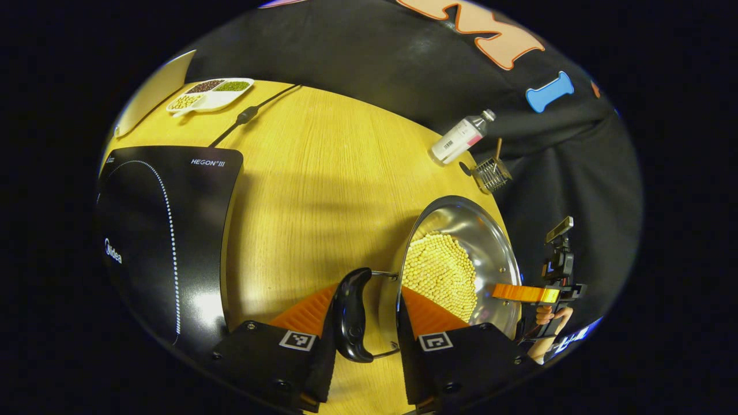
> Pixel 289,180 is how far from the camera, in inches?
7.9
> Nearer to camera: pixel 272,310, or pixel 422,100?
pixel 272,310
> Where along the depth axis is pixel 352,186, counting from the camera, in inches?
9.6
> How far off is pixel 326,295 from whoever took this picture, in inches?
4.9
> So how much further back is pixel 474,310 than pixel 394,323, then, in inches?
4.5
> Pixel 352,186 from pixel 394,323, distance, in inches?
7.6
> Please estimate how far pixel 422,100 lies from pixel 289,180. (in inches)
15.8
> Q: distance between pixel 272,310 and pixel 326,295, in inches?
2.6
